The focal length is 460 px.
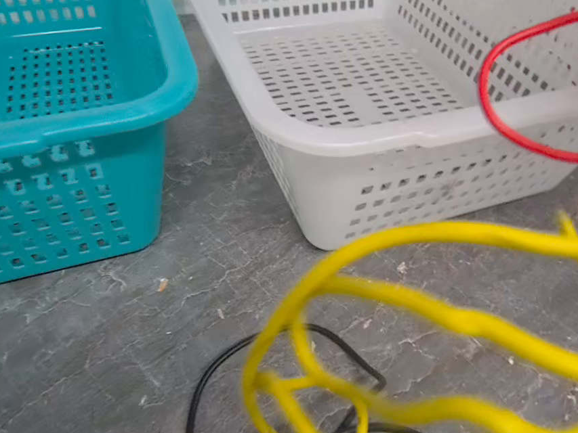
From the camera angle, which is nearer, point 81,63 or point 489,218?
point 489,218

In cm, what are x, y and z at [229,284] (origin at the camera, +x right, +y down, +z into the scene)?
(-3.3, 3.7, 26.4)

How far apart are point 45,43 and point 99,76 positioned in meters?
0.082

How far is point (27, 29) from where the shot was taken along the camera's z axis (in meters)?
0.451

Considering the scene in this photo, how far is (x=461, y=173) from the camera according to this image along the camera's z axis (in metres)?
0.242

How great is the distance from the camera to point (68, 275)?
268 mm

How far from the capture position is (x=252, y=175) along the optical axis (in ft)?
1.081

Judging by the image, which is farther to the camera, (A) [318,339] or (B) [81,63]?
(B) [81,63]

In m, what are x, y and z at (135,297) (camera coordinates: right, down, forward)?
(-0.083, 0.043, 0.257)

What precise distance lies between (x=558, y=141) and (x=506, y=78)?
14.3cm

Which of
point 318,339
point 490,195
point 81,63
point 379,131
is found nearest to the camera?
point 379,131

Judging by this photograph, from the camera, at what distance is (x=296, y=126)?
7.25 inches

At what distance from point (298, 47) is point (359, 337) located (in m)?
0.301

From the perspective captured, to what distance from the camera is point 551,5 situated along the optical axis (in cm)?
32.8

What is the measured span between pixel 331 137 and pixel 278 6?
1.084ft

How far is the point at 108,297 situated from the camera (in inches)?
10.13

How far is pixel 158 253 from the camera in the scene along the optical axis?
280mm
